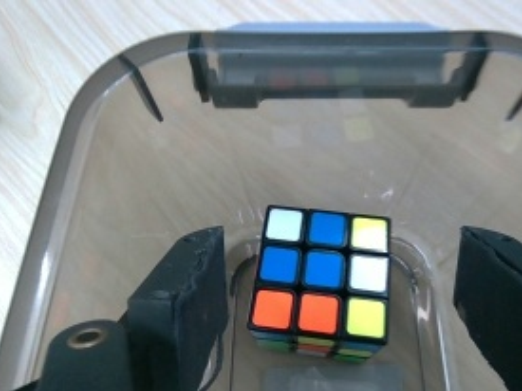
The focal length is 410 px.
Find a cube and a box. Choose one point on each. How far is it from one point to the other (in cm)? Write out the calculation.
Cube: pixel (321, 285), depth: about 16.8 cm
Box: pixel (54, 247), depth: about 10.5 cm
Offset across the image: about 7.4 cm
Depth offset = 16.8 - 10.5 = 6.3 cm
Total distance = sqrt(offset across the image^2 + depth offset^2) = sqrt(7.4^2 + 6.3^2) = 9.7 cm
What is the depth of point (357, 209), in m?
0.252
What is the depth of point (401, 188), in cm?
25.7
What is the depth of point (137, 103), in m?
0.137
